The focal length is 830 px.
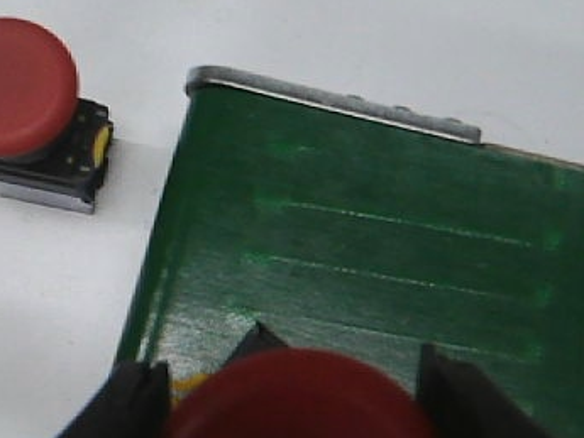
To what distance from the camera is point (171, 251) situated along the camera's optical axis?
213mm

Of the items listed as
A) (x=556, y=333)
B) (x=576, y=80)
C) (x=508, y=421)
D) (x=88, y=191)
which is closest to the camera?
(x=508, y=421)

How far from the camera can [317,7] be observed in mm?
308

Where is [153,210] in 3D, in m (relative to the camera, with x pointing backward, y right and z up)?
(-0.285, -0.048, 0.003)

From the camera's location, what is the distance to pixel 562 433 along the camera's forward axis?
0.681 feet

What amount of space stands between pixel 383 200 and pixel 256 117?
0.040 m

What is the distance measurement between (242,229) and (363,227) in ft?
0.103

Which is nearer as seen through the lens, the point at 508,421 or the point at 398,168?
the point at 508,421

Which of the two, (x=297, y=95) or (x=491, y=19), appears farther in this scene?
(x=491, y=19)

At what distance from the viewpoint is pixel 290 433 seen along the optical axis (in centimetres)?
10.1

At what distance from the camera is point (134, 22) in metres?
0.302

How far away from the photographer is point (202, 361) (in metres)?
0.206

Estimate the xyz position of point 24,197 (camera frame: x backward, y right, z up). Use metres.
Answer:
(-0.274, -0.088, 0.007)

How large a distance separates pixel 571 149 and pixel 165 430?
0.763 ft

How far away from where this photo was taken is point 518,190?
0.222 meters

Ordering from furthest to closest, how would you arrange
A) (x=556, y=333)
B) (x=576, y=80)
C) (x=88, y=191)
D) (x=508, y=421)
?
1. (x=576, y=80)
2. (x=88, y=191)
3. (x=556, y=333)
4. (x=508, y=421)

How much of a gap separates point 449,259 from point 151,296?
0.077m

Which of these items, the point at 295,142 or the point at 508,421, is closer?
the point at 508,421

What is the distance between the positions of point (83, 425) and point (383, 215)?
0.429 ft

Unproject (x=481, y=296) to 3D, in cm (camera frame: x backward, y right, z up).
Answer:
(-21.5, 4.9, -2.0)

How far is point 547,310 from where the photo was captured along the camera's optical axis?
21.5 cm

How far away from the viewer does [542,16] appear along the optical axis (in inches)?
12.33

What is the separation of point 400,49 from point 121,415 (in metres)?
0.230
